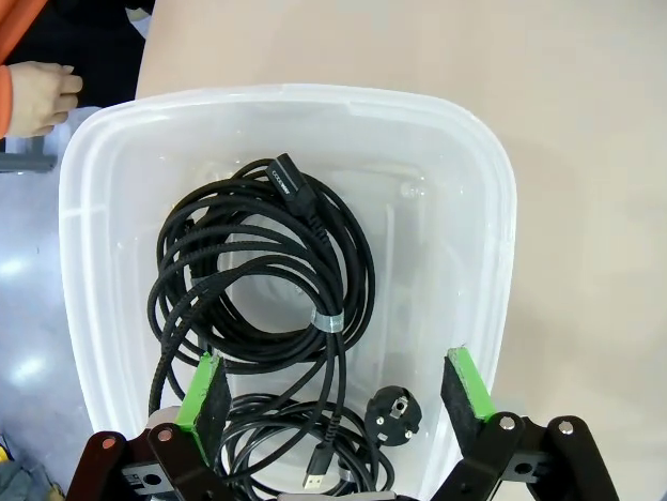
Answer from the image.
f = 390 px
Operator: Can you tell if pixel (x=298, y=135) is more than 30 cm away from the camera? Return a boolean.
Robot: False
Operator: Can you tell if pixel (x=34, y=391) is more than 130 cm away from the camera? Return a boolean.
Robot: True
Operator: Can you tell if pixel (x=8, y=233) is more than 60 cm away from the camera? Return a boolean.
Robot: True
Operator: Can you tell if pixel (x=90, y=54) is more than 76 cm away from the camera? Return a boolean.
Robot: False
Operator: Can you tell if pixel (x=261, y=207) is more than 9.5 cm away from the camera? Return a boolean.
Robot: True
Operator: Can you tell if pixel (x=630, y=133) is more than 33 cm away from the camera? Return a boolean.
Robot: False
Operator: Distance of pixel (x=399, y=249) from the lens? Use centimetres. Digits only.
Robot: 25.1
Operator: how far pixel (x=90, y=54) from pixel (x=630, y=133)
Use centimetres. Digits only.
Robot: 60.6
